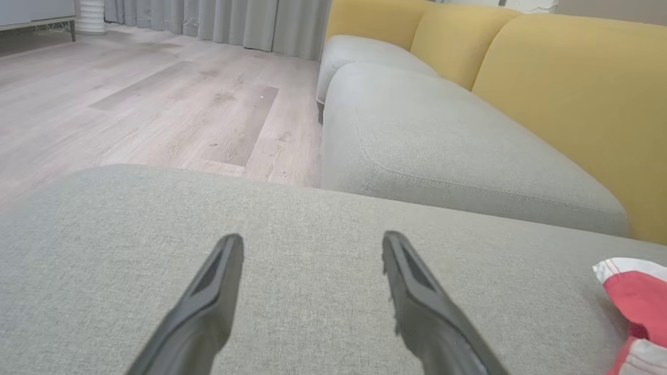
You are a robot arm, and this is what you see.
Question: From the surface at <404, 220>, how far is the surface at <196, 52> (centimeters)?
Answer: approx 294.9 cm

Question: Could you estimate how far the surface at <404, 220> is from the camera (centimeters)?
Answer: Close to 40.0 cm.

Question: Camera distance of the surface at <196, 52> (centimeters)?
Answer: I'd say 286.6 cm.

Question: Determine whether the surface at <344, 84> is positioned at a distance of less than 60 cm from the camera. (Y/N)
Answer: N.

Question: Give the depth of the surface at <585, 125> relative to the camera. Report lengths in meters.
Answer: Estimated at 0.945 m.

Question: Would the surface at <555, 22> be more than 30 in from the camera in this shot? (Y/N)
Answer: Y.

